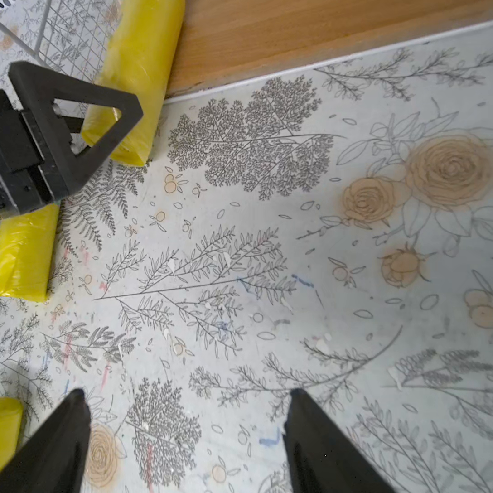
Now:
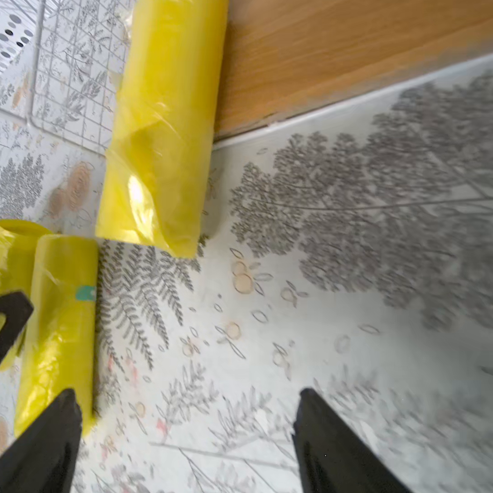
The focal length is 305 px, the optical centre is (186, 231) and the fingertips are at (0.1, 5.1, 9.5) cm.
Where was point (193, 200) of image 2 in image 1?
[148, 130]
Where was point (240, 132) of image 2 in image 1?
[181, 93]
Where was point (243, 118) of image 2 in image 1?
[183, 84]
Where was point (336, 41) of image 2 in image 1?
[238, 47]
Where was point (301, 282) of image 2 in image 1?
[204, 183]
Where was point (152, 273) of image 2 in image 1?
[108, 186]
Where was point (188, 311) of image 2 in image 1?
[132, 208]
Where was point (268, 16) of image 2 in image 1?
[205, 25]
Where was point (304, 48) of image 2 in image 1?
[221, 47]
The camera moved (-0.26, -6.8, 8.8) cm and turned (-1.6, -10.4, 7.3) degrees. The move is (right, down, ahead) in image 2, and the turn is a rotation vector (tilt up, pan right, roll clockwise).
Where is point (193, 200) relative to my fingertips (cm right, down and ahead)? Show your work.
Match in image 1: (148, 130)
Lens distortion: small, but non-square pixels can throw off triangulation
Estimated depth ≈ 15.0 cm
Right of the camera = (x − centre x) × depth / focal length = (193 − 186) × 15.0 / 305 = 0.3 cm
Down from the camera = (y − centre y) × depth / focal length = (200 − 231) × 15.0 / 305 = -1.5 cm
From the fingertips = (right, down, depth) − fingertips = (0.3, -1.5, 15.0) − (0.1, 5.1, 9.5) = (0.2, -6.6, 5.5) cm
Between the fingers? no
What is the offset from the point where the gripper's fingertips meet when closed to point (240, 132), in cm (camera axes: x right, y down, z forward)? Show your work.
Match in image 1: (181, 93)
Lens distortion: small, but non-square pixels can throw off triangulation
Estimated depth ≈ 16.9 cm
Right of the camera ≈ 3.0 cm
Down from the camera ≈ -5.1 cm
From the fingertips = (right, down, depth) − fingertips = (3.0, -5.1, 16.9) − (0.1, 5.1, 9.5) = (2.9, -10.2, 7.4) cm
Between the fingers? no
